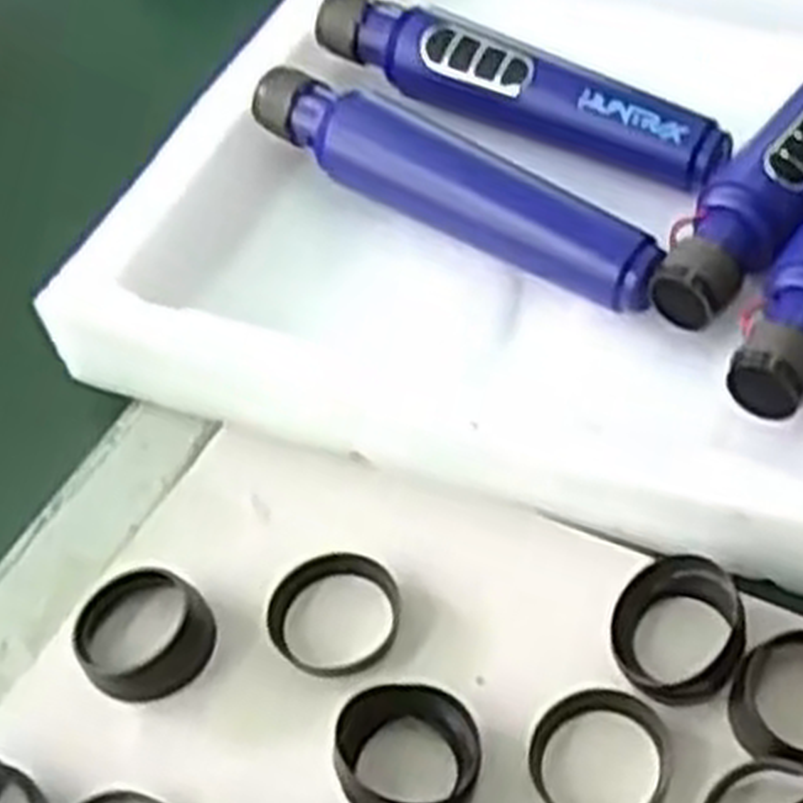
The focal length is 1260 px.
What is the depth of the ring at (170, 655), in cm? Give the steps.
Endpoints: (72, 634), (217, 634)
Actual span ≈ 4.8 cm
Apparent span = 217 - 72 = 145 px
Distance from the camera = focal length * actual span / apparent span = 1260 * 4.8 / 145 = 41.7 cm
